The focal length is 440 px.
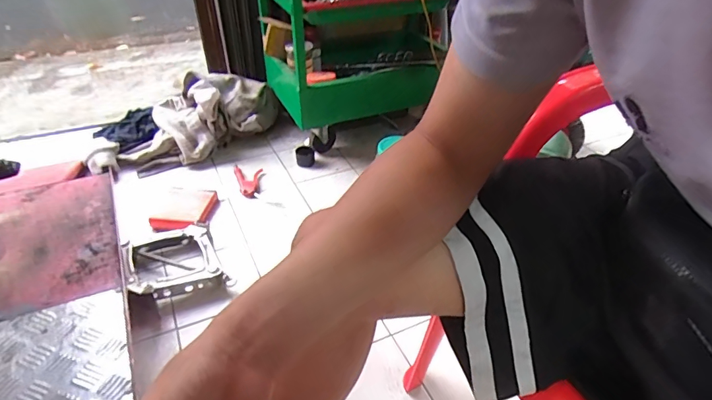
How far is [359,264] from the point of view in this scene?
328 millimetres

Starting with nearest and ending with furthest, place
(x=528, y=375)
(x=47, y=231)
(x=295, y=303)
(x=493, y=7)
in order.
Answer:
(x=493, y=7) → (x=295, y=303) → (x=528, y=375) → (x=47, y=231)

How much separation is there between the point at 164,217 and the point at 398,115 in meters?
0.82

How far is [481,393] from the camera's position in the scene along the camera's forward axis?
1.368 feet

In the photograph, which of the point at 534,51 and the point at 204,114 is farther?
the point at 204,114

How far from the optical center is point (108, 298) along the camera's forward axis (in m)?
0.72

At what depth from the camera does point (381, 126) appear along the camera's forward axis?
58.81 inches

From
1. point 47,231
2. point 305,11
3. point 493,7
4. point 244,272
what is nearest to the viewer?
point 493,7

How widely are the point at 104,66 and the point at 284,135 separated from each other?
3.273 ft

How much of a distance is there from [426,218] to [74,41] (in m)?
2.43

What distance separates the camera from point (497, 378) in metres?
0.41

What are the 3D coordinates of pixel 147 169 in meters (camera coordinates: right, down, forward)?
(-0.597, -0.086, 1.253)

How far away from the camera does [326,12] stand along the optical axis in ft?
3.80

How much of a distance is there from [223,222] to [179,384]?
34.96 inches

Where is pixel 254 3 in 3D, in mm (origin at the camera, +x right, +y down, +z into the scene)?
(-311, -601, 1350)

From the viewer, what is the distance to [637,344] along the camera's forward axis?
0.36 m

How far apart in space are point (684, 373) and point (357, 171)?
107.2 centimetres

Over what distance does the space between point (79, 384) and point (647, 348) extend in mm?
683

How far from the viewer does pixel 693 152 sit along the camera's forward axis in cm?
21.2

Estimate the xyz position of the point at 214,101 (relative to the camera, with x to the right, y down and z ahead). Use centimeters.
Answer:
(-43.5, -30.2, 135.2)

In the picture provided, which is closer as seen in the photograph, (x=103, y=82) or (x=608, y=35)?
(x=608, y=35)

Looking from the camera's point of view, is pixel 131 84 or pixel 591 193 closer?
pixel 591 193

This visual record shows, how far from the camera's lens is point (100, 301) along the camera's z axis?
715 millimetres
